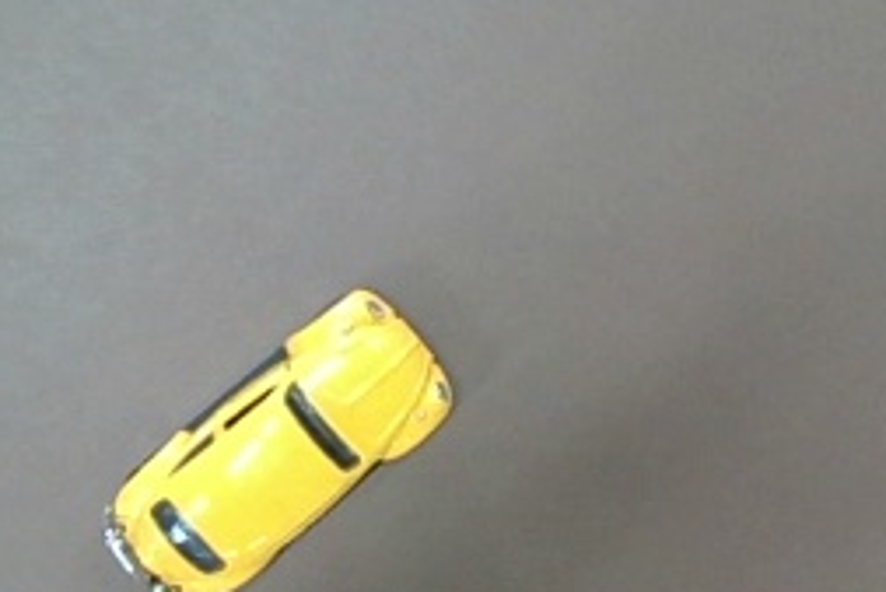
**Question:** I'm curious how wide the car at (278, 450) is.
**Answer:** Around 1.8 inches.

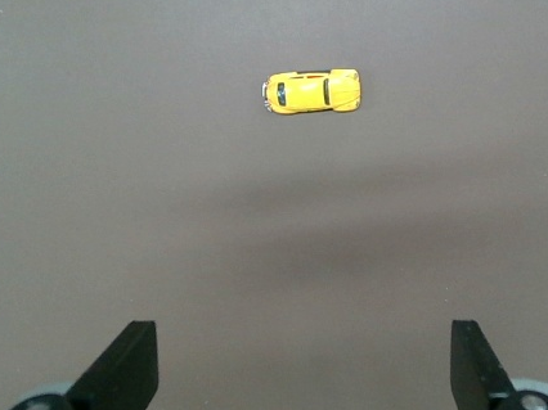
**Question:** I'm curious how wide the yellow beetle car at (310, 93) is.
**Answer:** Around 1.8 inches.

